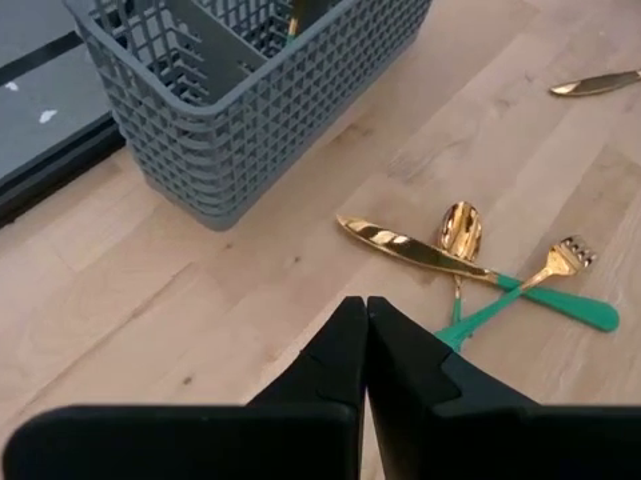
depth to the point at [4, 283]: 294 mm
camera-nearest of the point at [44, 103] and the point at [235, 70]: The point at [235, 70]
the point at [199, 90] vs the point at [529, 99] farther: The point at [529, 99]
the point at [628, 334] depth (from camera): 327 mm
the point at [366, 207] camera range: 352 mm
the point at [529, 99] distance from the point at [366, 207]: 221 mm
